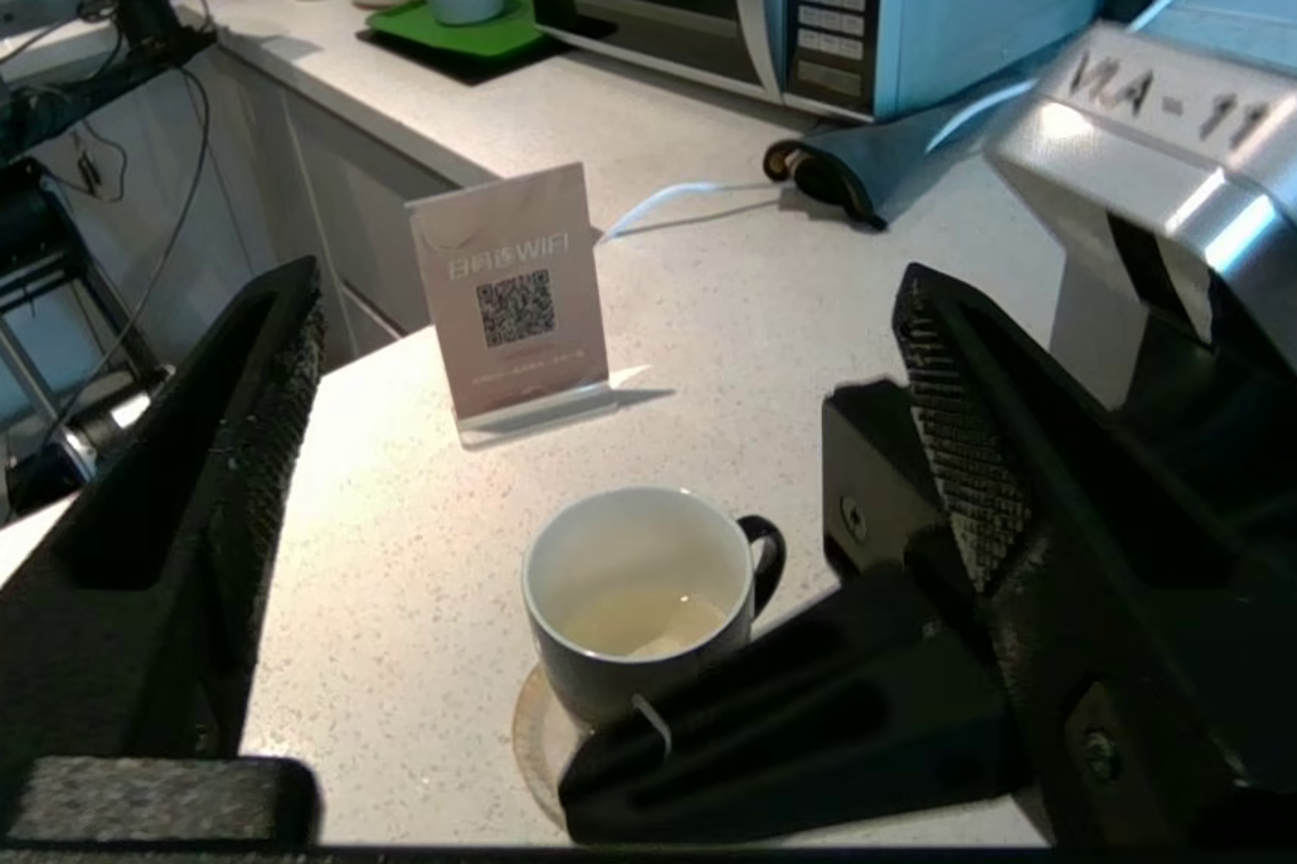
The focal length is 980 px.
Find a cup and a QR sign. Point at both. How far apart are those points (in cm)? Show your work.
Cup: pixel (646, 580), depth ≈ 40.9 cm
QR sign: pixel (513, 301), depth ≈ 57.2 cm
Difference across the image ≈ 13.8 cm
Depth difference = 57.2 − 40.9 = 16.3 cm
Distance = √(difference across the image² + depth difference²) = √(13.8² + 16.3²) = 21.4 cm
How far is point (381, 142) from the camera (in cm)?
116.8
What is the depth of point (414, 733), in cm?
44.5
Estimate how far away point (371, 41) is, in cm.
126.2
